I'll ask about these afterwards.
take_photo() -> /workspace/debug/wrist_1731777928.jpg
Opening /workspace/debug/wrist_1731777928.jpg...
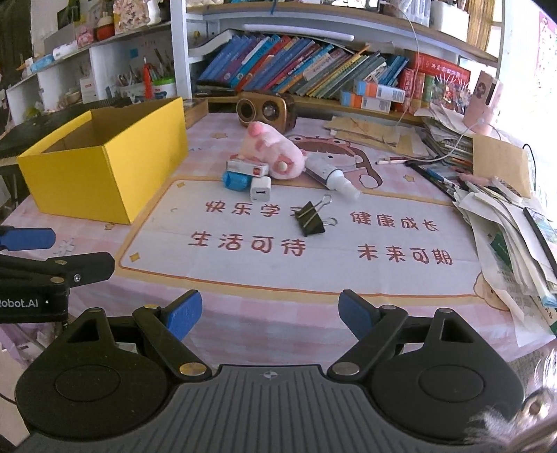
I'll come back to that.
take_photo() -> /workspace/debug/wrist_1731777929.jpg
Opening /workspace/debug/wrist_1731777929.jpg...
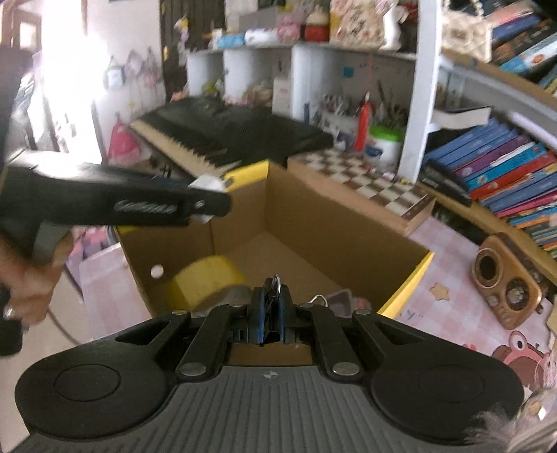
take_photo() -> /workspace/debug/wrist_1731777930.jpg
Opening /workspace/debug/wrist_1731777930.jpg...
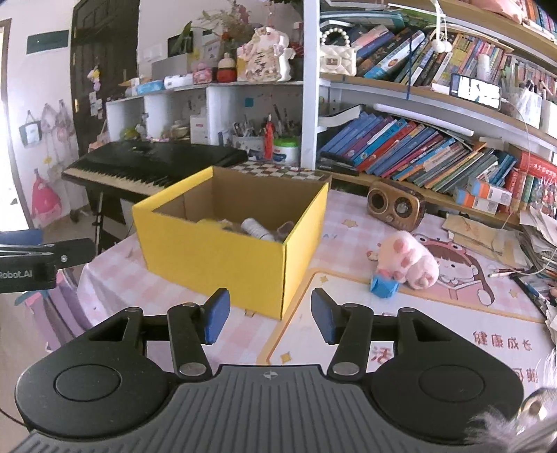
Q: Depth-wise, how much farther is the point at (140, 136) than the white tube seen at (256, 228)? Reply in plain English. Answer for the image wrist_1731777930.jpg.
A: The extra depth of the point at (140, 136) over the white tube seen at (256, 228) is 70.8 cm.
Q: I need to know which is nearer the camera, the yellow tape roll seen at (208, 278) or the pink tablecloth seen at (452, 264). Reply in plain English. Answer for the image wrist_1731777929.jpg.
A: Depth-wise, of the yellow tape roll seen at (208, 278) and the pink tablecloth seen at (452, 264), the nearer is the yellow tape roll.
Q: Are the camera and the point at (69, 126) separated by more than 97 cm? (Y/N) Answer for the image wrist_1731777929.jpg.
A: Y
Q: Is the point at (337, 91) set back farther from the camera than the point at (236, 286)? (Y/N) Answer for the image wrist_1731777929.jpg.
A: Y
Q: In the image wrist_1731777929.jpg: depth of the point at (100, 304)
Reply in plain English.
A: The camera is separated from the point at (100, 304) by 28.4 cm.
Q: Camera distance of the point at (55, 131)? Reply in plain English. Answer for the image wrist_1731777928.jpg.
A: Along the camera's viewing axis, the point at (55, 131) is 33.3 cm out.
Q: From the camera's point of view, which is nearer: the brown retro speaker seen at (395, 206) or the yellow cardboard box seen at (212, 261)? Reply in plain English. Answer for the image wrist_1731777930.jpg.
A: Of the brown retro speaker seen at (395, 206) and the yellow cardboard box seen at (212, 261), the one in front from the camera's view is the yellow cardboard box.
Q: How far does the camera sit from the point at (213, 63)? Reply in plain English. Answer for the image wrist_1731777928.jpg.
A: From the lens, the point at (213, 63) is about 66.3 cm away.
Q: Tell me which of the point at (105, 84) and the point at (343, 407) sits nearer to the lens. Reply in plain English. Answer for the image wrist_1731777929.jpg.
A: Looking at the point at (105, 84) and the point at (343, 407), the camera sits closer to the point at (343, 407).
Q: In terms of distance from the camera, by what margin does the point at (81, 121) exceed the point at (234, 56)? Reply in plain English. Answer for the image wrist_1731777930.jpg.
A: The camera's distance to the point at (81, 121) is greater than its distance to the point at (234, 56) by 99.0 cm.
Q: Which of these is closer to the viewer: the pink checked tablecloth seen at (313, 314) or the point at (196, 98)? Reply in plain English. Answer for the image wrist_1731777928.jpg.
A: Of the pink checked tablecloth seen at (313, 314) and the point at (196, 98), the camera is closer to the pink checked tablecloth seen at (313, 314).
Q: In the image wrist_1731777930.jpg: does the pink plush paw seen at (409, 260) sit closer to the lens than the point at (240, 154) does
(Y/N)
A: Y
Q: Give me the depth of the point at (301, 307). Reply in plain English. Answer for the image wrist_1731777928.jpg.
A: The depth of the point at (301, 307) is 23.6 cm.
